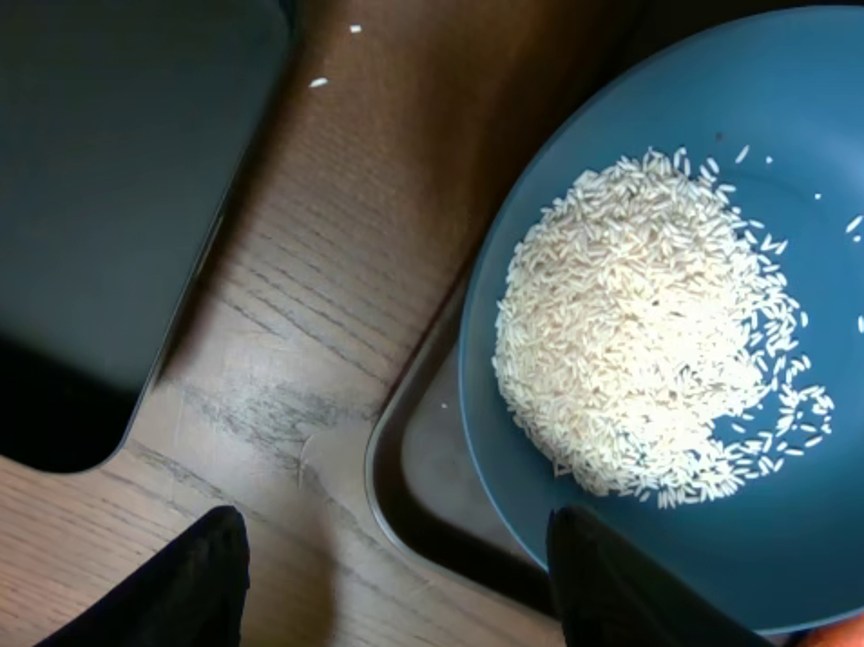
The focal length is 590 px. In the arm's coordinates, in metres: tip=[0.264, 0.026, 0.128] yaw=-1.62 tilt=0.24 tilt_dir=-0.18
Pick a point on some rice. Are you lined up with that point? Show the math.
Rice: at (642, 298)
Going straight down, the gripper lands at: (386, 337)
Error right in the picture ≈ 0.094 m
Error up in the picture ≈ 0.018 m
Picture right, in the arm's axes = (cos(yaw), sin(yaw)) = (cos(-1.62), sin(-1.62)) = (-0.049, -0.999)
Picture up, in the arm's axes = (-sin(yaw), cos(yaw)) = (0.999, -0.049)
Move = error right × picture right + error up × picture up = 0.094 × (-0.049, -0.999) + 0.018 × (0.999, -0.049) = (0.013, -0.095) m
New position = tip + move = (0.264, 0.026) + (0.013, -0.095) = (0.277, -0.069) m
Distance to move = √(0.013² + (-0.095)²) = 0.096 m
Lined up (within 0.02 m)? 0.096 ≥ 0.02, so no
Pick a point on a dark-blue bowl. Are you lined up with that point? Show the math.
Dark-blue bowl: at (832, 87)
Going straight down, the gripper lands at: (386, 337)
Error right in the picture ≈ 0.143 m
Error up in the picture ≈ 0.089 m
Picture right, in the arm's axes = (cos(yaw), sin(yaw)) = (cos(-1.62), sin(-1.62)) = (-0.049, -0.999)
Picture up, in the arm's axes = (-sin(yaw), cos(yaw)) = (0.999, -0.049)
Move = error right × picture right + error up × picture up = 0.143 × (-0.049, -0.999) + 0.089 × (0.999, -0.049) = (0.082, -0.147) m
New position = tip + move = (0.264, 0.026) + (0.082, -0.147) = (0.346, -0.121) m
Distance to move = √(0.082² + (-0.147)²) = 0.168 m
Lined up (within 0.02 m)? 0.168 ≥ 0.02, so no
